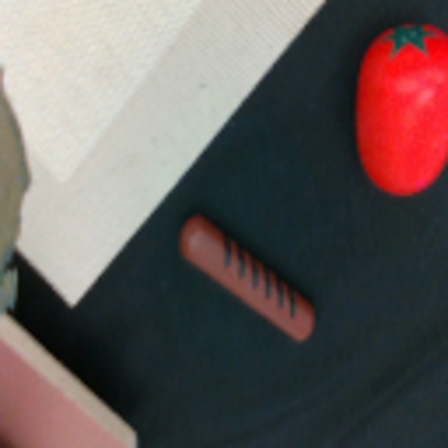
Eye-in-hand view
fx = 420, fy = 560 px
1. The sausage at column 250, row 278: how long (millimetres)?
114mm
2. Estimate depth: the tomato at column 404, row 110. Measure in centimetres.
25cm
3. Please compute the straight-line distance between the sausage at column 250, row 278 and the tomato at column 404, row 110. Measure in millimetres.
122mm
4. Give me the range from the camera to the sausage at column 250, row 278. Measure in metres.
0.29m
